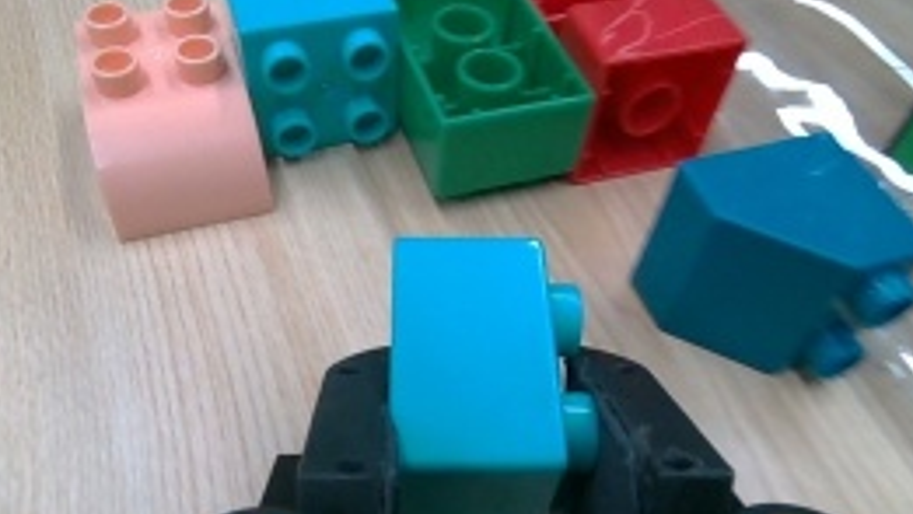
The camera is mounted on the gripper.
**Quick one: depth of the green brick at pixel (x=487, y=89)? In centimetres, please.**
roughly 14.8 cm

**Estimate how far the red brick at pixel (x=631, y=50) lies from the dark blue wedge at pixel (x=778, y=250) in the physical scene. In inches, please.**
roughly 2.0 in

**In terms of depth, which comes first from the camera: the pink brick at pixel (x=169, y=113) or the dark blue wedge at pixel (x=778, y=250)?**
the dark blue wedge

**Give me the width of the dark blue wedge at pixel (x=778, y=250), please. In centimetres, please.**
roughly 4.2 cm

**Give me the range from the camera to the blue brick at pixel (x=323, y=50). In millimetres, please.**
roughly 149 mm

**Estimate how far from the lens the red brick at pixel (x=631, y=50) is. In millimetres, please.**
roughly 143 mm

